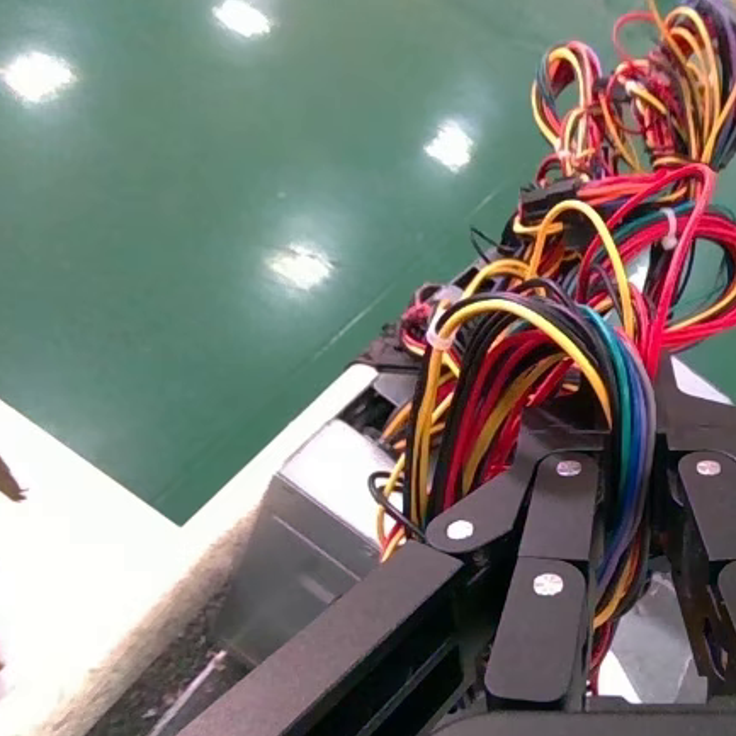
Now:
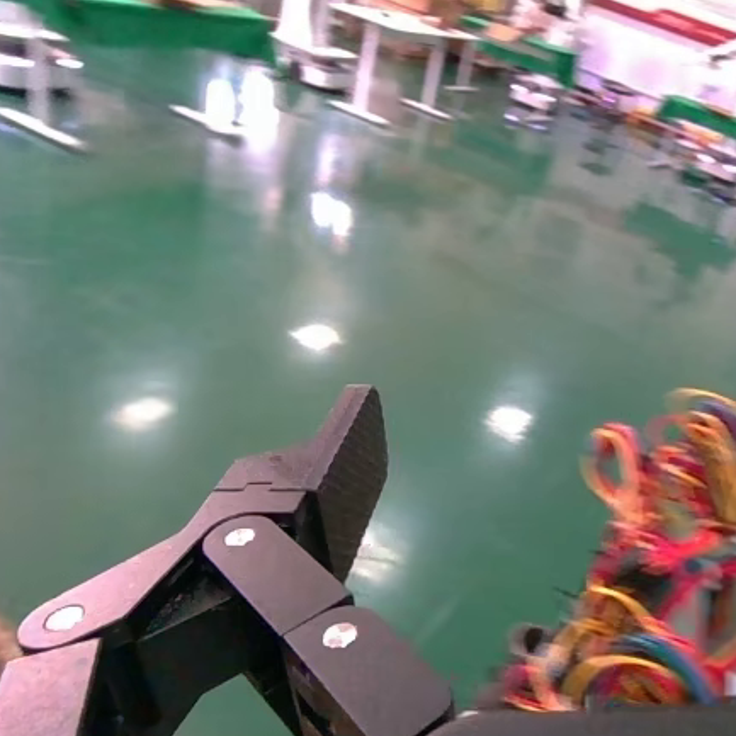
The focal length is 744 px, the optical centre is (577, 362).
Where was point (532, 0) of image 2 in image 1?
out of view
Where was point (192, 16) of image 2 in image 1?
out of view
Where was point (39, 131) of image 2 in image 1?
out of view
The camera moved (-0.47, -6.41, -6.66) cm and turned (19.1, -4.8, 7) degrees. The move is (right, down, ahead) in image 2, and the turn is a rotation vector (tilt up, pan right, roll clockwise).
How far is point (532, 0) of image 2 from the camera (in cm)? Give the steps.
Same point in image 1: out of view, so can't triangulate
Estimated depth: about 630.7 cm
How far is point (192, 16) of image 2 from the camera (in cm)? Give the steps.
Same point in image 1: out of view, so can't triangulate
Estimated depth: about 299.5 cm
